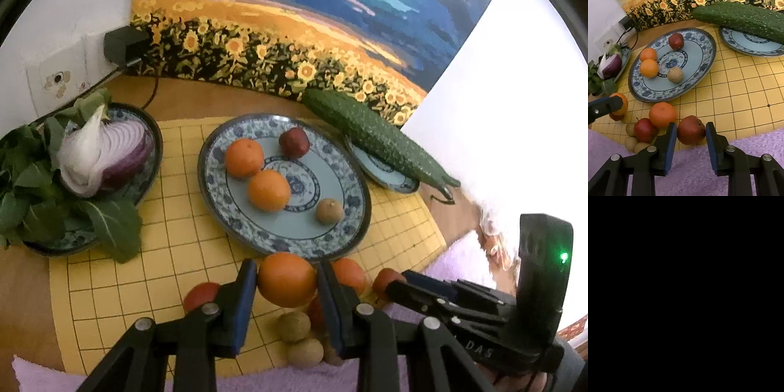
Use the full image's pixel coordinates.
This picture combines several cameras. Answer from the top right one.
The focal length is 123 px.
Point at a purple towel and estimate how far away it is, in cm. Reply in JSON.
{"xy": [781, 159], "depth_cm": 8.9}
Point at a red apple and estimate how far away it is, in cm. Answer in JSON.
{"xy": [691, 129], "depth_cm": 11.8}
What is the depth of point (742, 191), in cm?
4.1
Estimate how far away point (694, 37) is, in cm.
22.6
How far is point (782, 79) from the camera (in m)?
0.137
